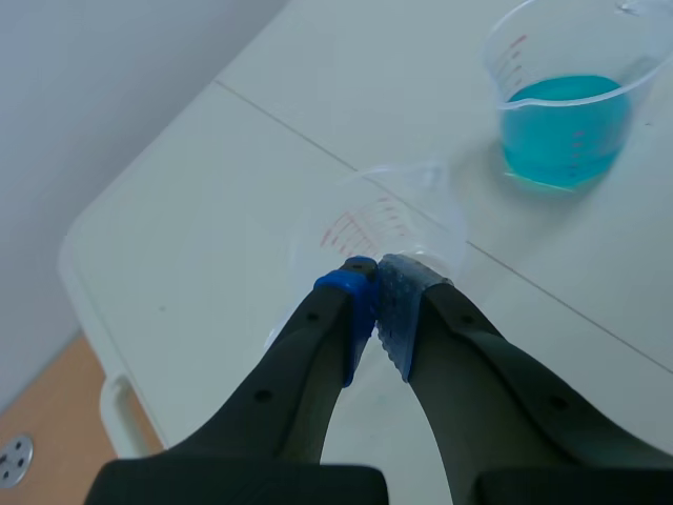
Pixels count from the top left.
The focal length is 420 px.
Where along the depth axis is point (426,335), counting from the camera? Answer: Point (426,335) sits about 0.094 meters away.
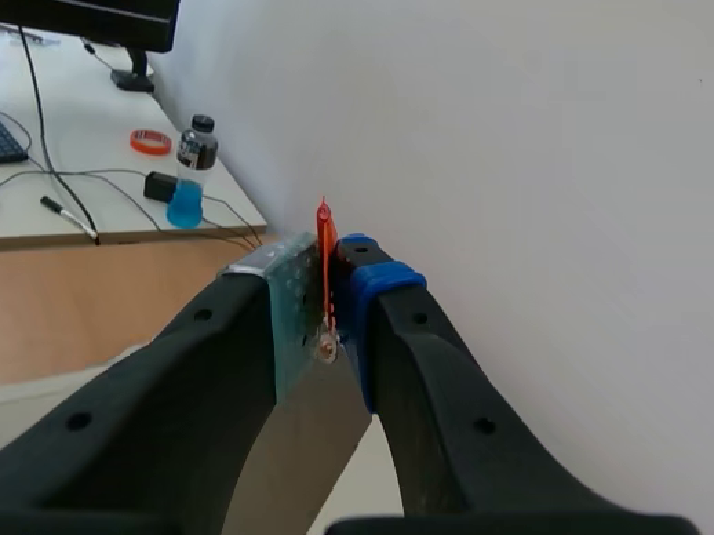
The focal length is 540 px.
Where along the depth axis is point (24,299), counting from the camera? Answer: Point (24,299) sits about 0.818 meters away.
